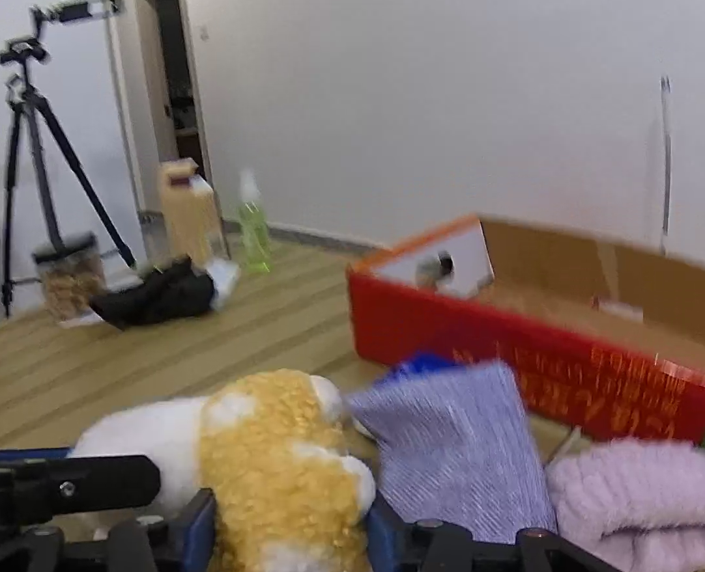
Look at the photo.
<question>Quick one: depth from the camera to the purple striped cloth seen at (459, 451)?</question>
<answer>Around 0.197 m.</answer>
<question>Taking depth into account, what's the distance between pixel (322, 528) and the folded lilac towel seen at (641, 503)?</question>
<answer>Around 0.138 m.</answer>
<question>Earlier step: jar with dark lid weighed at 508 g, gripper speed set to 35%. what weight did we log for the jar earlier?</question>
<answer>The jar was logged at 508 g.</answer>
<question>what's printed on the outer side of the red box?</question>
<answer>gold-colored characters</answer>
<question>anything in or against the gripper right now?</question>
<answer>Yes, a fuzzy yellow and white plush is between the jaws.</answer>
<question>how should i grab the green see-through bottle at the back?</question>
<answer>upright, around the body, gentle squeeze</answer>
